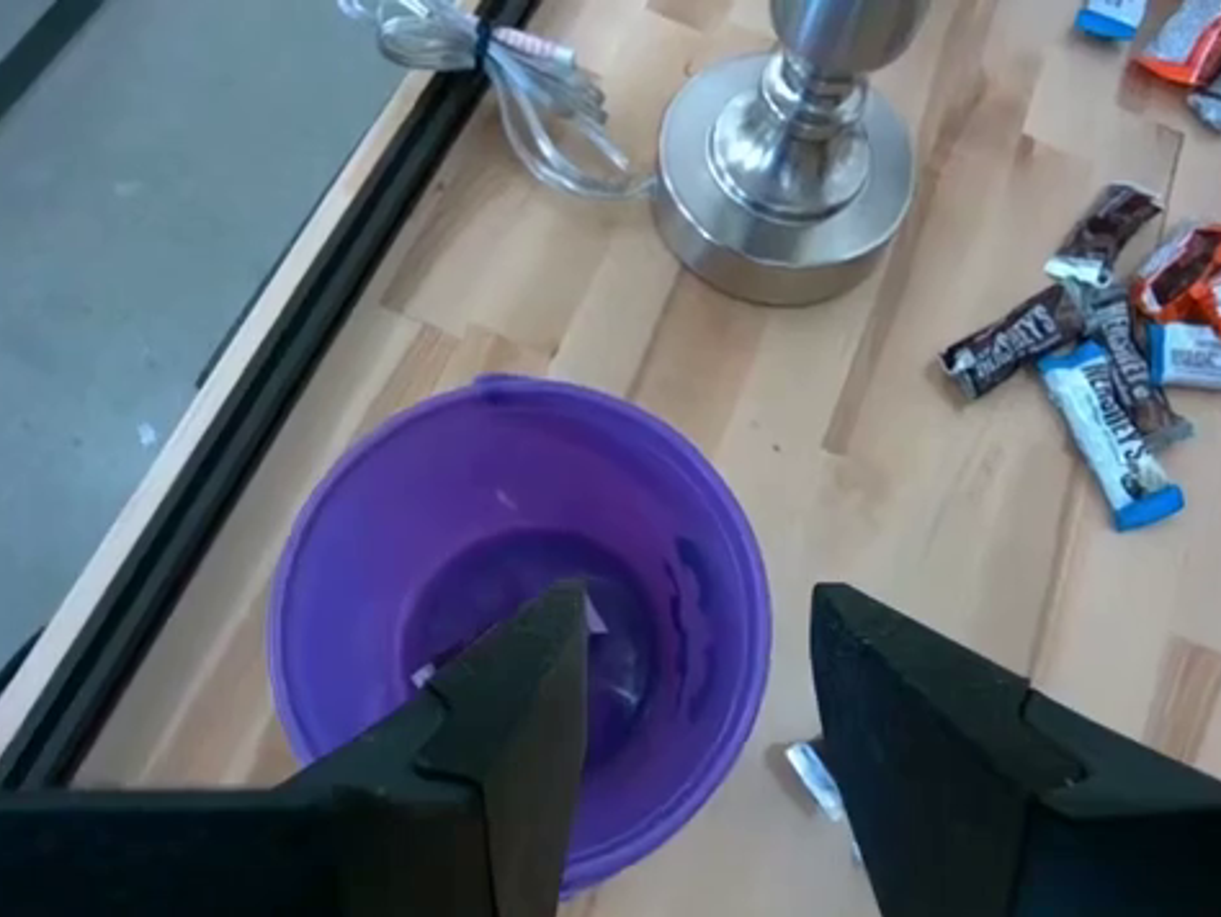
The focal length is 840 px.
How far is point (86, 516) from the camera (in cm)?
117.1
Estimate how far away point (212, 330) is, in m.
1.266
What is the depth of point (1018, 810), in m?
0.060
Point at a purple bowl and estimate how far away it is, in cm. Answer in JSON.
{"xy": [351, 552], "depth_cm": 27.9}
